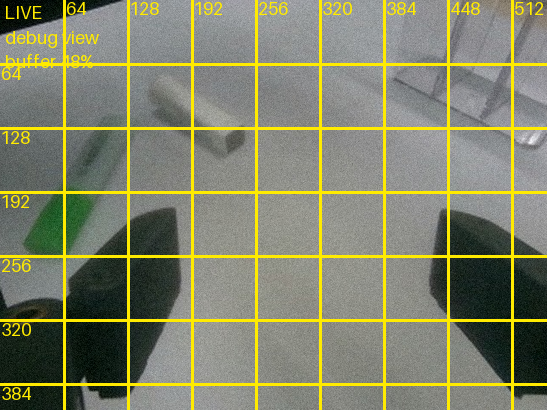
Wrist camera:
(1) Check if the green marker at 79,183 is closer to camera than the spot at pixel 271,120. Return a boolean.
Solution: true
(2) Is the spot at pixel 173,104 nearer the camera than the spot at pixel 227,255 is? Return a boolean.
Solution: false
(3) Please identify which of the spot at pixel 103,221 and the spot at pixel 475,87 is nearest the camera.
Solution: the spot at pixel 103,221
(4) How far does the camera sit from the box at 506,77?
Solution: 9.7 inches
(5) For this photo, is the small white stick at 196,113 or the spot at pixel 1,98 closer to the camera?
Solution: the small white stick at 196,113
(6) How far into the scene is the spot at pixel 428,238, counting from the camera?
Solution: 8.5 inches
